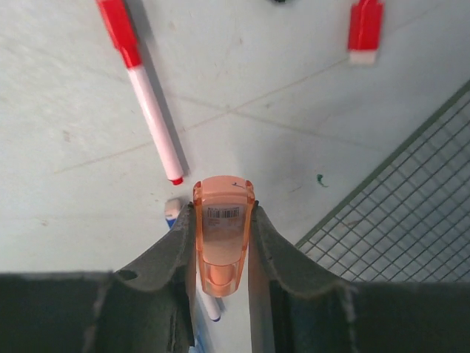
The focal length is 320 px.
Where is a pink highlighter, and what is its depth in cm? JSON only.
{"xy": [224, 193], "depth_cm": 12.9}
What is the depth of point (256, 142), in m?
0.197
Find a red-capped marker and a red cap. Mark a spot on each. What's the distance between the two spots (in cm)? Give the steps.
Red-capped marker: at (366, 15), depth ~ 16.2 cm
Red cap: at (118, 21), depth ~ 15.0 cm
Gap across the image ~ 12.3 cm
Depth gap = 16.2 - 15.0 = 1.2 cm
Straight-line distance = sqrt(gap across the image**2 + depth gap**2) = sqrt(12.3**2 + 1.2**2) = 12.4 cm
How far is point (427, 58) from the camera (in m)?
0.186
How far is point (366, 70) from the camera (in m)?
0.185
